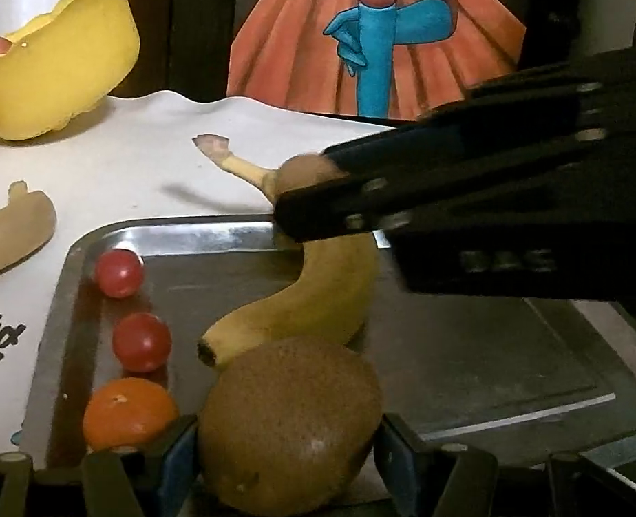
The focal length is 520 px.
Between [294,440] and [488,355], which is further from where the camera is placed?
[488,355]

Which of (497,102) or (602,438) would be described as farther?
(602,438)

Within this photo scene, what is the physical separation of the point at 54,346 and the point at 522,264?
0.578 feet

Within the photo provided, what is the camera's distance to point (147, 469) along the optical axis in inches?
4.09

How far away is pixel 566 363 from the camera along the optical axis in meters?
0.236

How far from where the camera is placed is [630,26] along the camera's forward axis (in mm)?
780

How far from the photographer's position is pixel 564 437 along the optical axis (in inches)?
7.41

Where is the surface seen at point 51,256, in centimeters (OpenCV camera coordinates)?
(-14.9, -0.3, 26.1)

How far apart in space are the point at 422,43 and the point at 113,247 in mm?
800

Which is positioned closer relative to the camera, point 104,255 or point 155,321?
point 155,321

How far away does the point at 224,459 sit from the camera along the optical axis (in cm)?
12.8

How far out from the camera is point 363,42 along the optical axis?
0.855 metres

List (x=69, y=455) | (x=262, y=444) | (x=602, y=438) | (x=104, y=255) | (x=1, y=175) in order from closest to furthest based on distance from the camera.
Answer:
(x=262, y=444)
(x=69, y=455)
(x=602, y=438)
(x=104, y=255)
(x=1, y=175)

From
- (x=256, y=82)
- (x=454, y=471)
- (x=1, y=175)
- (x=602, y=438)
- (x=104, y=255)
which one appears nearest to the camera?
(x=454, y=471)

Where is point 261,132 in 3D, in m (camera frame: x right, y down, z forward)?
(-0.054, -0.125, 0.492)

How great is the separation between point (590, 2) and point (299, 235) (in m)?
1.102

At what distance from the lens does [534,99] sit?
153mm

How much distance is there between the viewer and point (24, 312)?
0.218m

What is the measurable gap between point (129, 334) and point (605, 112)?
18.1 cm

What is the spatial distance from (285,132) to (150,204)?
0.684 feet

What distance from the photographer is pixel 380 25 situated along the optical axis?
0.845m

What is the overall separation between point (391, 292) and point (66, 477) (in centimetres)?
20.6

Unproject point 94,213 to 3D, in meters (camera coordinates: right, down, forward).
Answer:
(-0.146, -0.032, 0.313)
